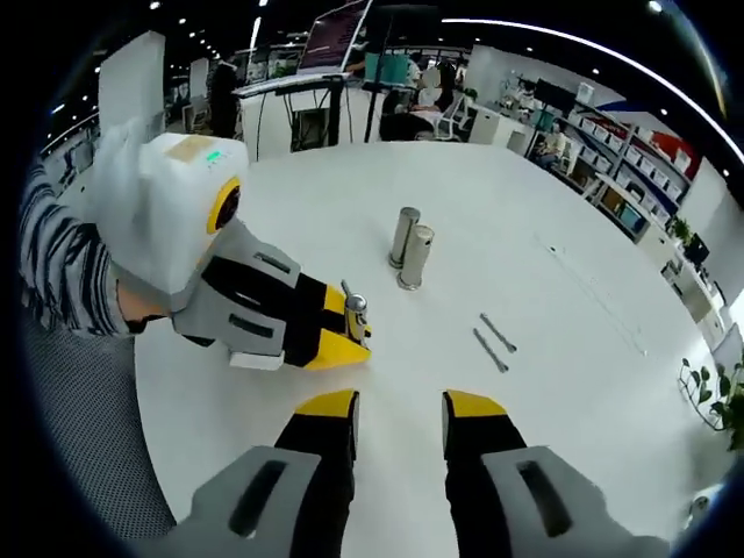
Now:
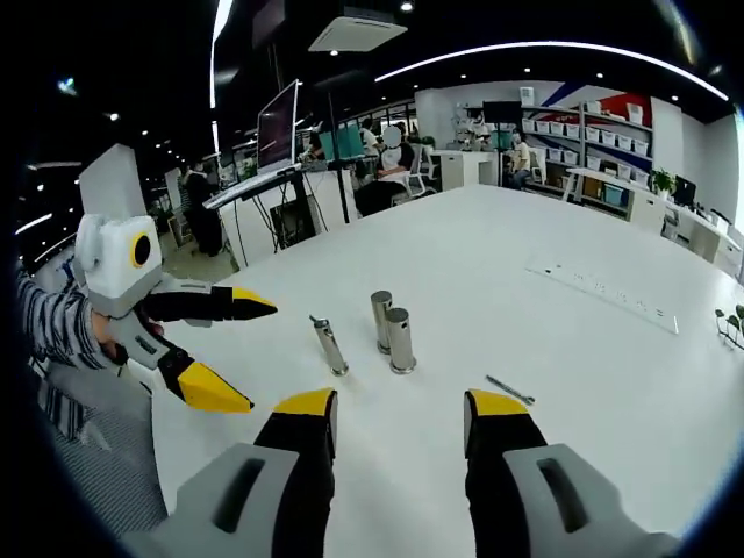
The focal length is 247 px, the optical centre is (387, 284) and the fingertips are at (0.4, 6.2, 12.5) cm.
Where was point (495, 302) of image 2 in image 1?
[501, 257]
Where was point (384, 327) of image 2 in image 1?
[403, 241]
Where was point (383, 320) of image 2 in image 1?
[404, 234]
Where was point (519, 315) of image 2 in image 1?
[518, 276]
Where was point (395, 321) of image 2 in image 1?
[421, 237]
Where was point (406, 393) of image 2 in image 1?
[408, 308]
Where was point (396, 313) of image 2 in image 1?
[424, 230]
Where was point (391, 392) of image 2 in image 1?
[394, 303]
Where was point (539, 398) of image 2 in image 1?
[520, 349]
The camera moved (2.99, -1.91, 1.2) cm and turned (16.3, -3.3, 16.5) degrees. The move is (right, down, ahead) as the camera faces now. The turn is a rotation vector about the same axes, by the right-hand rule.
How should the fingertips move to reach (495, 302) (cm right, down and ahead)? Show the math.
In image 1: (501, 257)
Lens distortion: small
Corrected for the turn = (501, 257) rotated by (-16.3, 3.3, -16.5) degrees = (515, 293)
Parallax in x = 515 − 495 = 20 px
Pixels from centre = 515 − 387 = 128 px
Depth = (focal length × move right − pixels from centre × move ahead) / parallax = (247 × 2.99 − 128 × 1.2) / 20 = (738.53 − 153.6) / 20 = 584.93 / 20 = 29.2 cm
Right of the camera ≈ 13.8 cm
Down from the camera ≈ 2.3 cm
Offset = (right, down, depth) − fingertips = (13.8, 2.3, 29.2) − (0.4, 6.2, 12.5) = (13.4, -3.9, 16.7) cm
Would the fingertips close on that exact spot? no
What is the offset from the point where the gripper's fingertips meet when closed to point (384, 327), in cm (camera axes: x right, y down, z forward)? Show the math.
In image 1: (403, 241)
Lens distortion: small
Corrected for the turn = (403, 241) rotated by (-16.3, 3.3, -16.5) degrees = (414, 306)
Parallax in x = 414 − 384 = 30 px
Pixels from centre = 414 − 387 = 27 px
Depth = (focal length × move right − pixels from centre × move ahead) / parallax = (247 × 2.99 − 27 × 1.2) / 30 = (738.53 − 32.4) / 30 = 706.13 / 30 = 23.5 cm
Right of the camera = (x − centre x) × depth / focal length = (384 − 387) × 23.5 / 247 = -0.3 cm
Down from the camera = (y − centre y) × depth / focal length = (327 − 284) × 23.5 / 247 = 4.1 cm
Offset = (right, down, depth) − fingertips = (-0.3, 4.1, 23.5) − (0.4, 6.2, 12.5) = (-0.7, -2.1, 11.0) cm
Would the fingertips close on that exact spot? no
